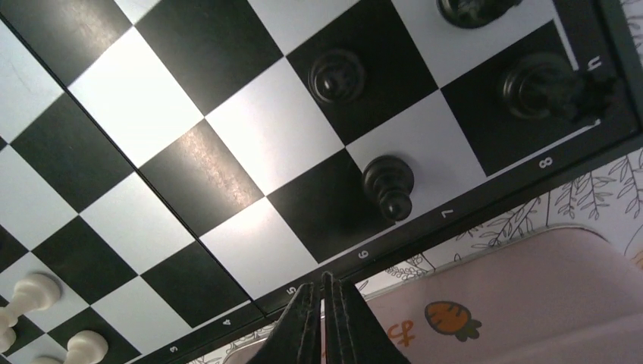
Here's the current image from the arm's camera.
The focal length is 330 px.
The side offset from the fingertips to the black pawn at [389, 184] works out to 1.6 cm to the right.
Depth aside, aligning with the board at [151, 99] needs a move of 5.6 cm to the left and 5.2 cm up.
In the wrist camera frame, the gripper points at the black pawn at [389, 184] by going up.
